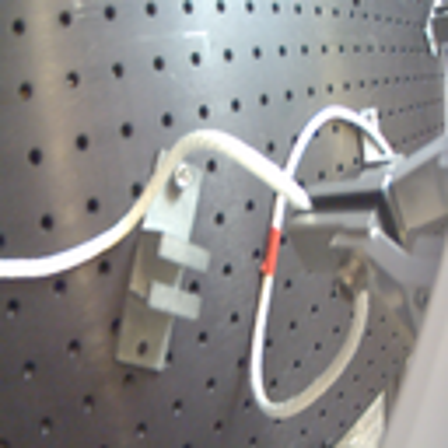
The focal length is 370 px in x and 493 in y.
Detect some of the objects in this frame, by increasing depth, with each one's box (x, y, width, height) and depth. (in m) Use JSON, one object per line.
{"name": "metal bracket", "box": [116, 164, 94, 207], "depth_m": 0.170}
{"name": "metal bracket", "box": [360, 108, 32, 60], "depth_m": 0.316}

